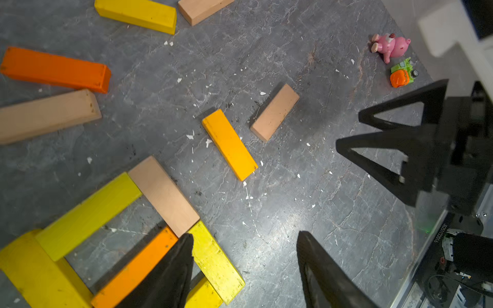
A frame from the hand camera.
How far off are the gripper fingertips from the orange-yellow block @ [81, 77]?
24.2 centimeters
